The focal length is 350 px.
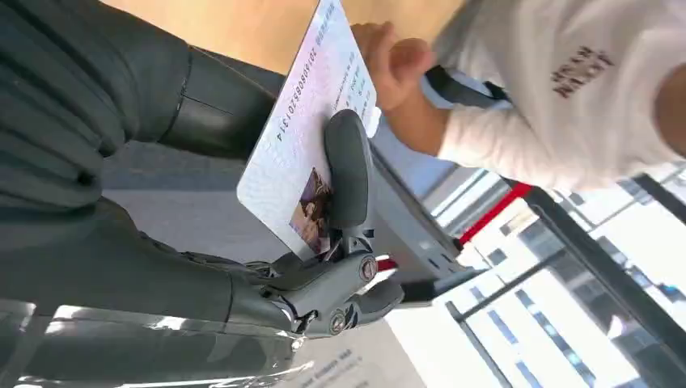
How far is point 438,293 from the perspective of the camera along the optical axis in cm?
103.0

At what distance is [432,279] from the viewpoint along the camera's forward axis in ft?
3.67

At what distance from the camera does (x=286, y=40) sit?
41.6 centimetres
